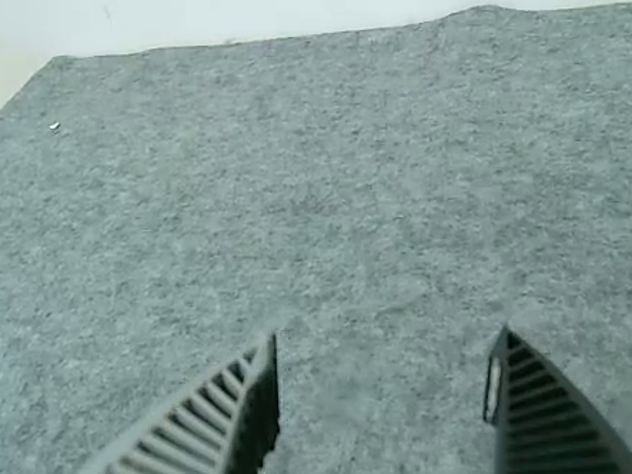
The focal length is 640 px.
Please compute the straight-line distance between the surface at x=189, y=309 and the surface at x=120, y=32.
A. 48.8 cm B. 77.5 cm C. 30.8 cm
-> C. 30.8 cm
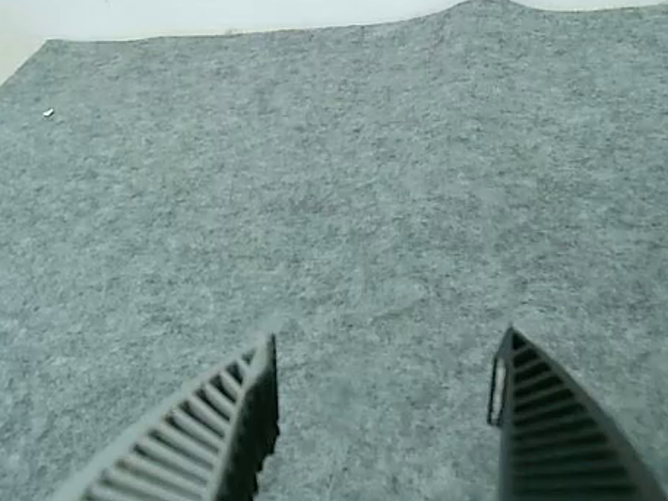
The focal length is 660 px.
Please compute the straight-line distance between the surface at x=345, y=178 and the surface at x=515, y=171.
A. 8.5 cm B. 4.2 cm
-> A. 8.5 cm
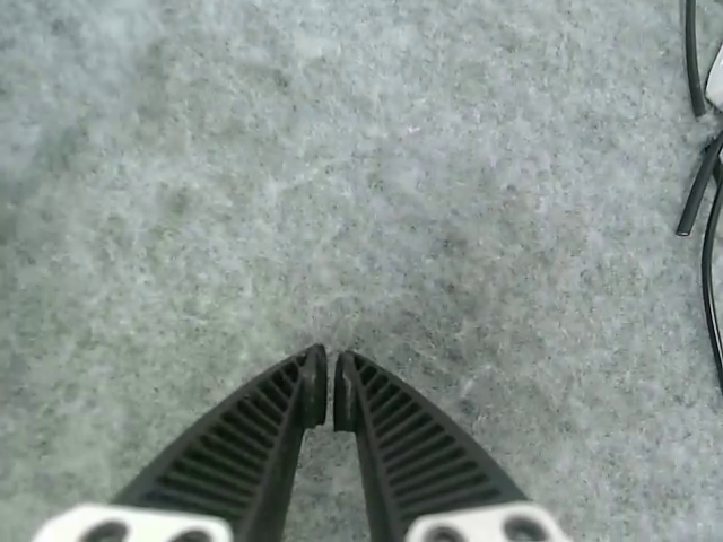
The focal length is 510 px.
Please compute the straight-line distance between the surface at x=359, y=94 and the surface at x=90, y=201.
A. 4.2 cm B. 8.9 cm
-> B. 8.9 cm
